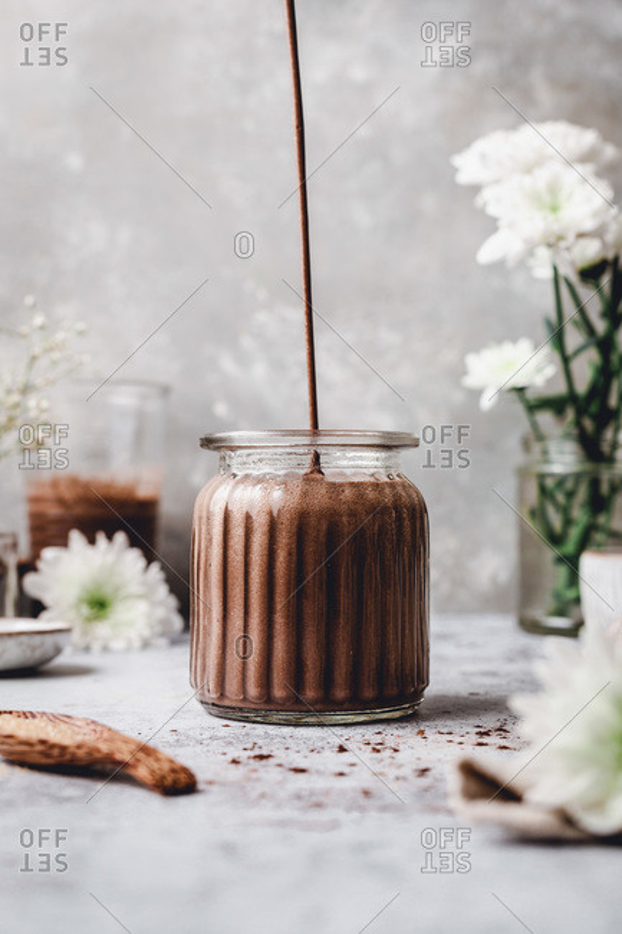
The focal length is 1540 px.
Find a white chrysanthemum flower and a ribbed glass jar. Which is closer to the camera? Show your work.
White chrysanthemum flower: at (530, 151), depth ≈ 75.1 cm
Ribbed glass jar: at (309, 578), depth ≈ 55.8 cm
Depths: 55.8 < 75.1
Closer: ribbed glass jar
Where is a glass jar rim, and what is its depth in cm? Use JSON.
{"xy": [309, 440], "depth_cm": 57.3}
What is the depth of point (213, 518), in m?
0.58
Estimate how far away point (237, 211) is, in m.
0.88
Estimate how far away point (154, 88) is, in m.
0.88
